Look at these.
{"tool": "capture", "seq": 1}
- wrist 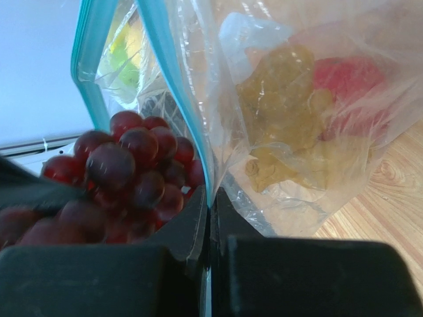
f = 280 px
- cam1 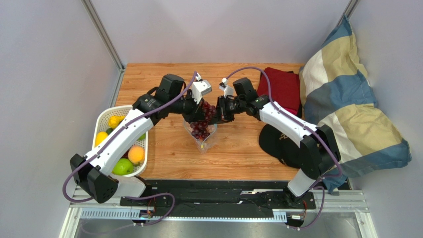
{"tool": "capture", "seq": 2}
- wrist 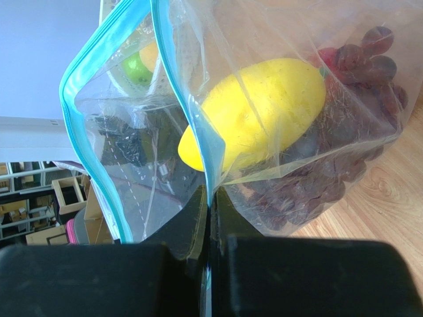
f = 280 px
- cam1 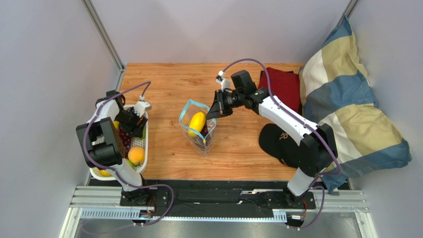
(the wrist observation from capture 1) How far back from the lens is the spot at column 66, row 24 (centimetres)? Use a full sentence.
From where the picture was taken, the spot at column 66, row 24 is about 59.2 centimeters away.
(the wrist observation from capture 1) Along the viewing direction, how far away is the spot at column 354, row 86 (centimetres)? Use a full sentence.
Judging by eye, the spot at column 354, row 86 is 24.0 centimeters from the camera.
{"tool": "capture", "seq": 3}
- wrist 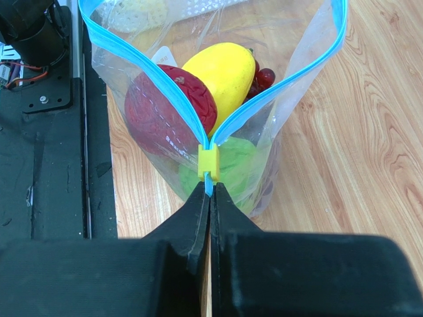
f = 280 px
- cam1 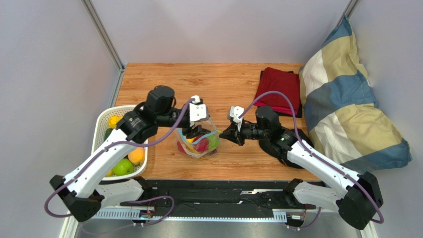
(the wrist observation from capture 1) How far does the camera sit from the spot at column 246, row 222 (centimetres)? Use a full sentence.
The spot at column 246, row 222 is at a depth of 9.5 centimeters.
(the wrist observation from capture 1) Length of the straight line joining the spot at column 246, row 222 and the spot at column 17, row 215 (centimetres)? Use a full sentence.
From the spot at column 246, row 222 to the spot at column 17, row 215 it is 8.2 centimeters.
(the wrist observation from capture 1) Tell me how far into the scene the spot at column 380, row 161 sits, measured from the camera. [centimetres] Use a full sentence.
The depth of the spot at column 380, row 161 is 25.0 centimeters.
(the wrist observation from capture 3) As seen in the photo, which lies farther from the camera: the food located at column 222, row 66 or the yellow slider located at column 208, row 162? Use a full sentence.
Comparing the food located at column 222, row 66 with the yellow slider located at column 208, row 162, the object at greater depth is the food.
